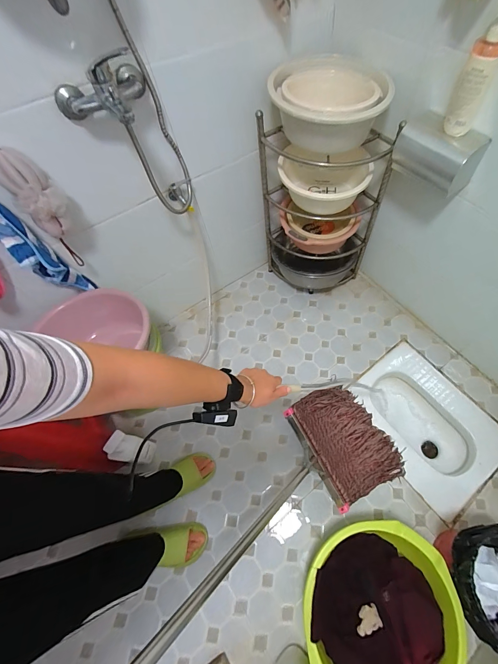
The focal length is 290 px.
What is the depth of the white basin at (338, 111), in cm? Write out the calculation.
Edge pixels: (267, 90), (394, 91)
Real size ≈ 37.5 cm
Size in pixels = √((394 − 267)² + (91 − 90)²) = 127 px
Distance = focal length × real size ÷ size in pixels = 290 × 37.5 ÷ 127 = 85.6 cm
